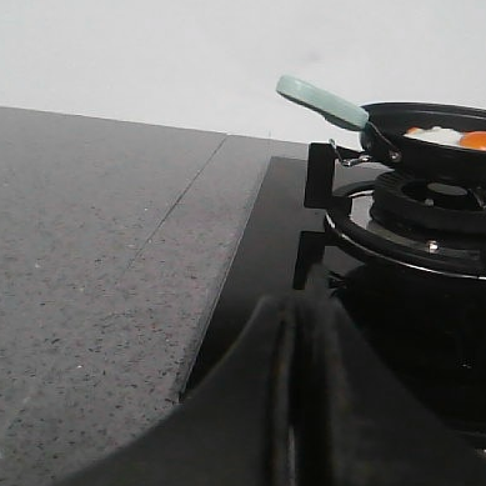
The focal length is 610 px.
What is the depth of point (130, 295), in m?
0.34
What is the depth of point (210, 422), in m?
0.07
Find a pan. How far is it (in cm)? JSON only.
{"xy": [474, 159], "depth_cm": 36.9}
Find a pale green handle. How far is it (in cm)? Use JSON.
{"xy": [320, 101], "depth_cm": 36.1}
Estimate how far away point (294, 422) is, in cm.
10.0
